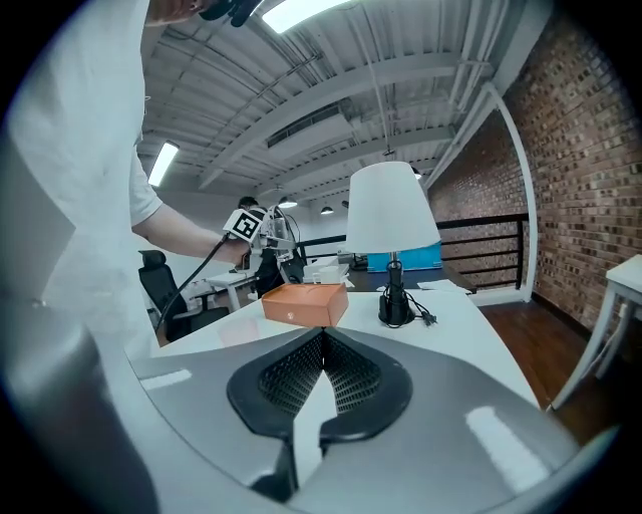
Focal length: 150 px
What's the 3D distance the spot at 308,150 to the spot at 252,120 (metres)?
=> 1.33
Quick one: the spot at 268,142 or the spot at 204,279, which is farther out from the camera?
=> spot at 204,279
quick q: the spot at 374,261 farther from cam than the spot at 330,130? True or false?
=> false
